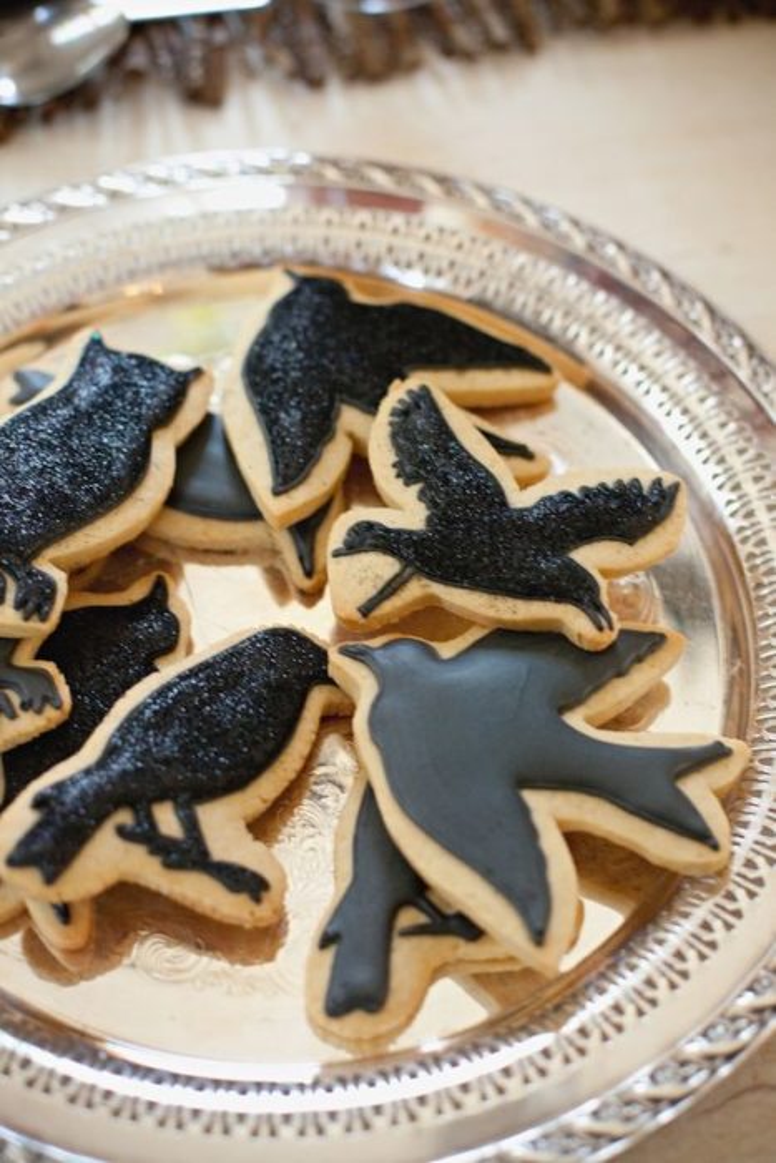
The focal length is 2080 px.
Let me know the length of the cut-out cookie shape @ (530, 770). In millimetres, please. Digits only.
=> 95
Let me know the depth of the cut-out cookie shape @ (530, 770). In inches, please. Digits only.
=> 18.4
